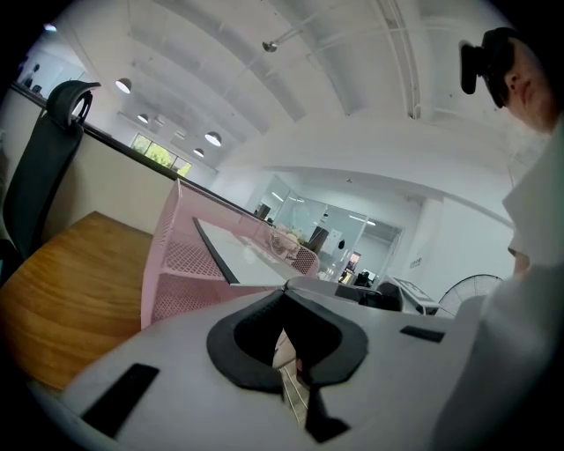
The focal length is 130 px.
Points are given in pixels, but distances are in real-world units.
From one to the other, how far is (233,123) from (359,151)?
13.407 feet

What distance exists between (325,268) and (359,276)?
272.0 cm

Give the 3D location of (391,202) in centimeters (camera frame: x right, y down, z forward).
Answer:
(270.1, -56.7, 276.3)

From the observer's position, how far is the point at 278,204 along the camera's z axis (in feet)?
14.140

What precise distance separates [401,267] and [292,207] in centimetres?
354.3

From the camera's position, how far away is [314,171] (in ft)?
7.218

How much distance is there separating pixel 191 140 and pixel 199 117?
120.3 centimetres

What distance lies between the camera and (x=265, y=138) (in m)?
3.559

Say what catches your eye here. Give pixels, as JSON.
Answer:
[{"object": "notebook", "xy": [242, 255]}, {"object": "organizer", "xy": [176, 265]}]

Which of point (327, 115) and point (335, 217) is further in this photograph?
point (335, 217)

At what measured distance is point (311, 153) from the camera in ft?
7.254

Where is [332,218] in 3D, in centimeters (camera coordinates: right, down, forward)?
(141.2, -17.0, 367.5)

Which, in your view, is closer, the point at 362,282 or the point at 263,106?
the point at 263,106

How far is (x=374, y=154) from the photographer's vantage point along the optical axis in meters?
1.480

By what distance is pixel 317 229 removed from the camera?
1.732 meters

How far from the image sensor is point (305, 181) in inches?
171.93

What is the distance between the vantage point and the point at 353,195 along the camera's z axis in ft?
11.192

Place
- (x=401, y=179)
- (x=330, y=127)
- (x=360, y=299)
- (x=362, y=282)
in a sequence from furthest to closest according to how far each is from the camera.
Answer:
(x=362, y=282) > (x=330, y=127) > (x=401, y=179) > (x=360, y=299)
